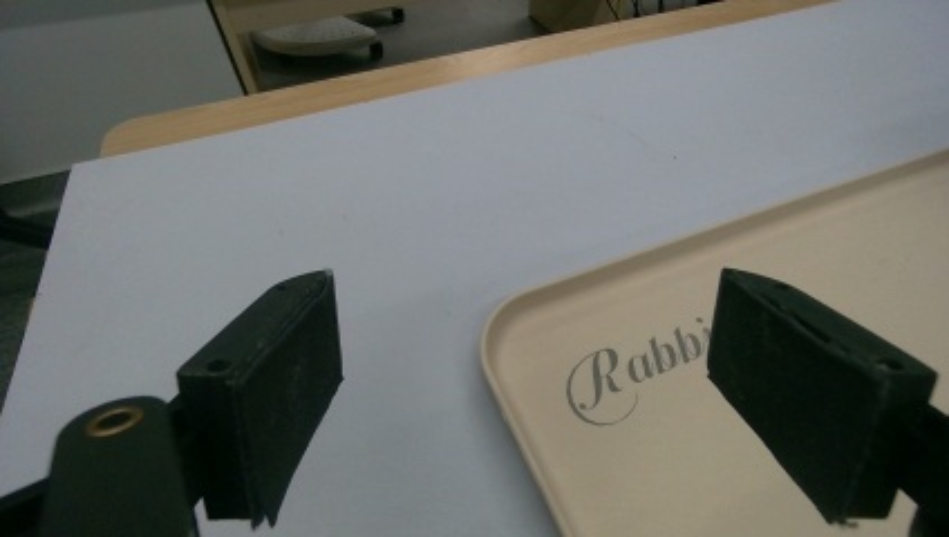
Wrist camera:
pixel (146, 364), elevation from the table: 0 millimetres
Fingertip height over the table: 100 millimetres
